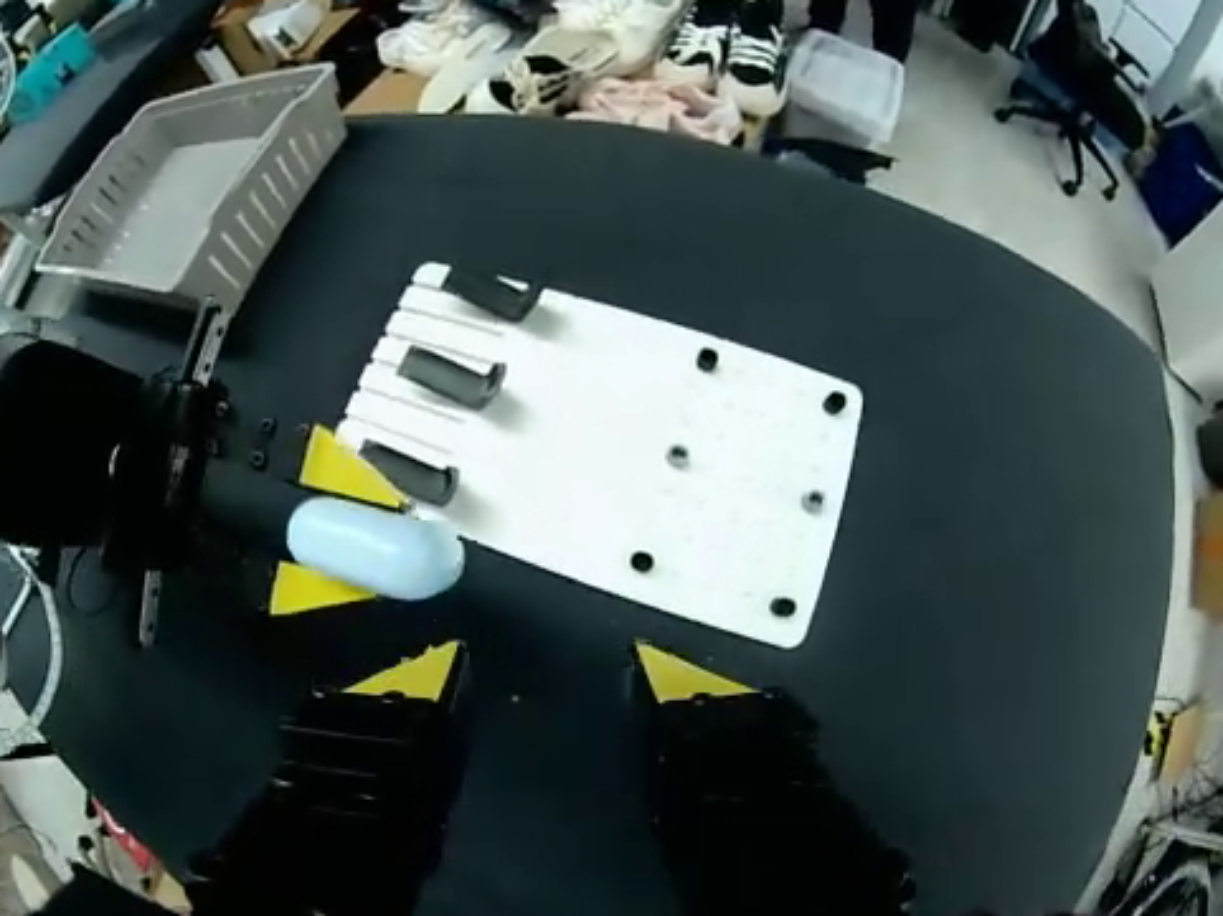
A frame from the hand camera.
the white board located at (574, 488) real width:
15.6 cm
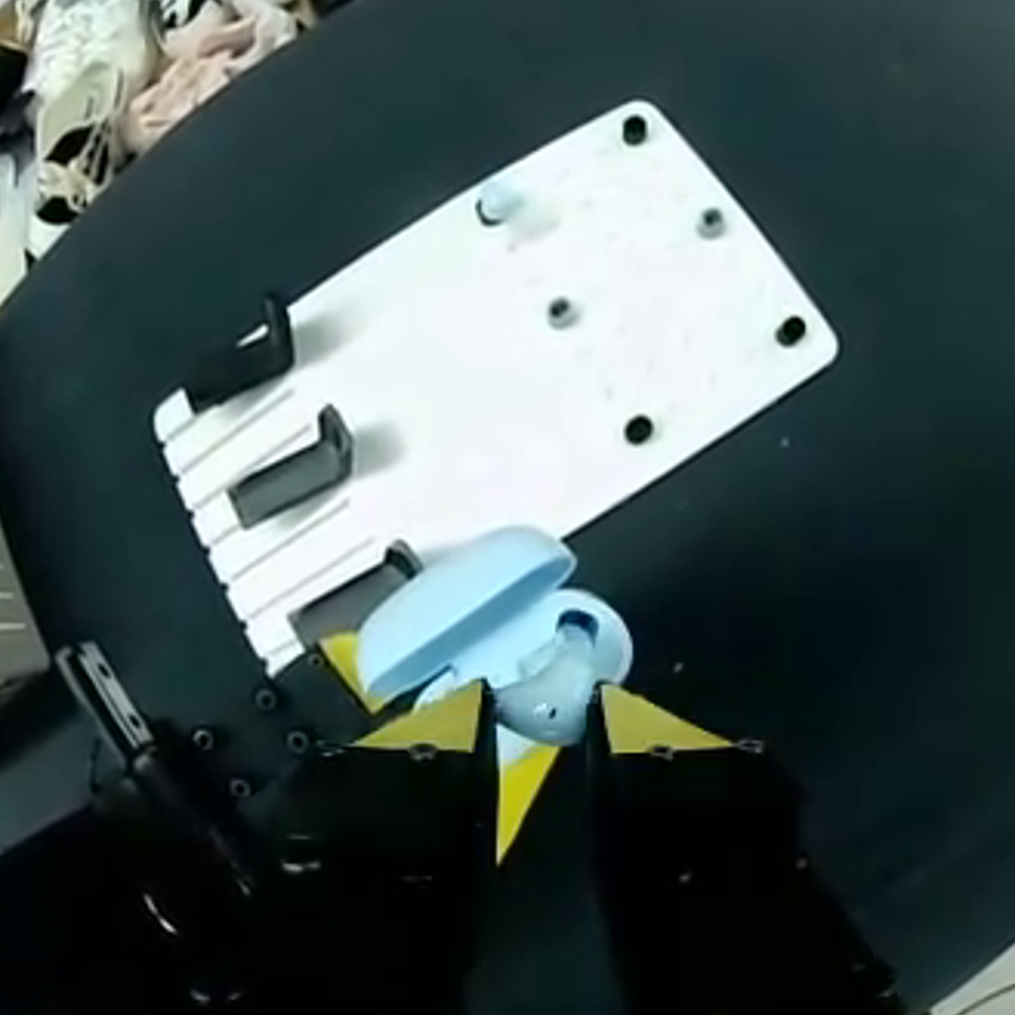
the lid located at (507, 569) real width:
1.7 cm
